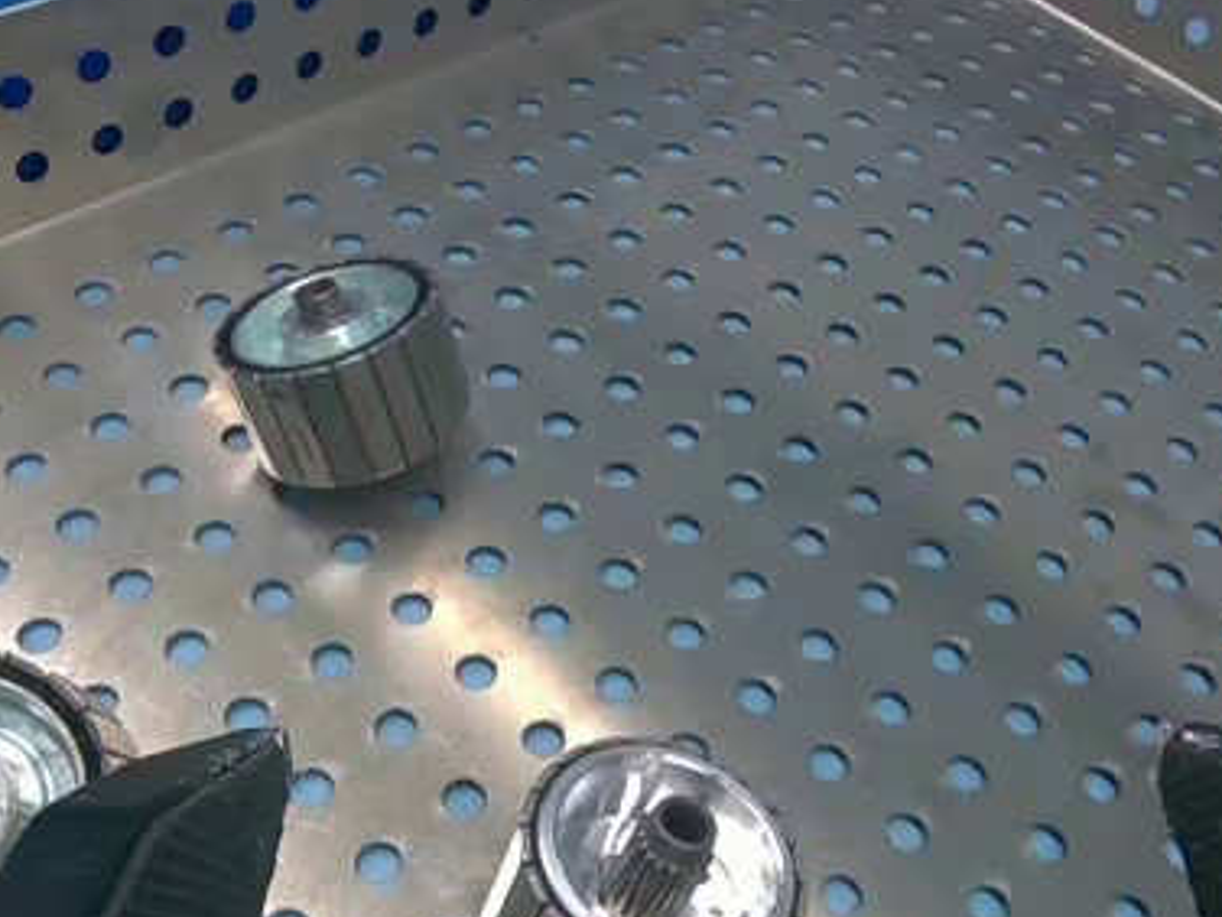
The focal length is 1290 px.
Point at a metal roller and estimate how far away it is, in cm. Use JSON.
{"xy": [346, 372], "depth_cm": 21.0}
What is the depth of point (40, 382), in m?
0.236
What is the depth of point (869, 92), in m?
0.337
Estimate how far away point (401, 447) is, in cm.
22.3
